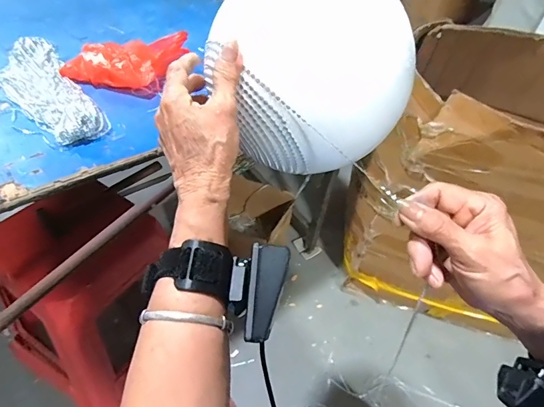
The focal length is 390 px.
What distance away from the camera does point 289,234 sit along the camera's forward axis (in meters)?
1.450

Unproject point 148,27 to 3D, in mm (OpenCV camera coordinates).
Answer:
(-310, -442, 976)

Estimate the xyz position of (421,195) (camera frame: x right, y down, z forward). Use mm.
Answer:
(111, -6, 290)

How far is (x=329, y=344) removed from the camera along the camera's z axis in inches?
45.65

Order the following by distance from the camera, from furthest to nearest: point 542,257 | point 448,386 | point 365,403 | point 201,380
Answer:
point 448,386 → point 365,403 → point 542,257 → point 201,380

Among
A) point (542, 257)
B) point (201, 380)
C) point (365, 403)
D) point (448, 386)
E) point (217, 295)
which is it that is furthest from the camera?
point (448, 386)

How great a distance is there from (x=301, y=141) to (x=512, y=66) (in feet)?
3.846

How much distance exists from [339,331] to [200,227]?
3.430 ft

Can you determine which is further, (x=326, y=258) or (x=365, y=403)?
(x=326, y=258)

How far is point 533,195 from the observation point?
82.7 cm

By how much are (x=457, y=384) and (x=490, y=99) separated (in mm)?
899

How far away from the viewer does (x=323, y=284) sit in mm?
1310

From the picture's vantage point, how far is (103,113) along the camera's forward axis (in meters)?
0.692

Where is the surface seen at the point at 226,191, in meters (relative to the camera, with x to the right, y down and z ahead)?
(-0.034, -0.009, 0.287)

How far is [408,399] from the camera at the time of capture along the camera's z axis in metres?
1.098

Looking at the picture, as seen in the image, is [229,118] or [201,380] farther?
[229,118]

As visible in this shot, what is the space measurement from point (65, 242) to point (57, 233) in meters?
0.025

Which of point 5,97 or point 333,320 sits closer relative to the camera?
point 5,97

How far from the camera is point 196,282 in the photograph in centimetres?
25.3

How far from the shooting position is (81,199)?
84.6cm

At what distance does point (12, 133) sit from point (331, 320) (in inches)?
38.50

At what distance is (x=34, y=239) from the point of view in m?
0.762

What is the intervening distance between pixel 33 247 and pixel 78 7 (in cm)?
66.4
